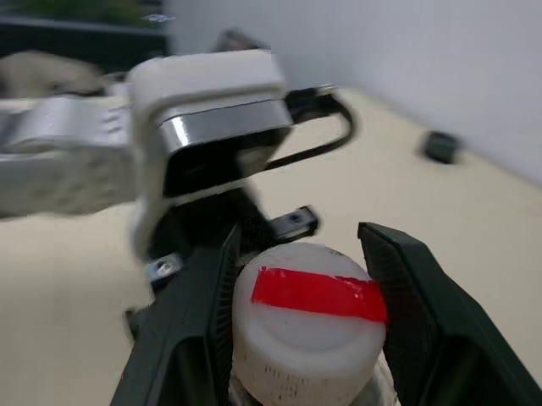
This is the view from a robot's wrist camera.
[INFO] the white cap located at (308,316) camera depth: 7.8 cm
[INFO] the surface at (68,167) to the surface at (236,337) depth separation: 7.5 cm
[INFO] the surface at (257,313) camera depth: 7.9 cm
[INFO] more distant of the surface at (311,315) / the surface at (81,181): The surface at (81,181)
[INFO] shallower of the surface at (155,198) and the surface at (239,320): The surface at (239,320)
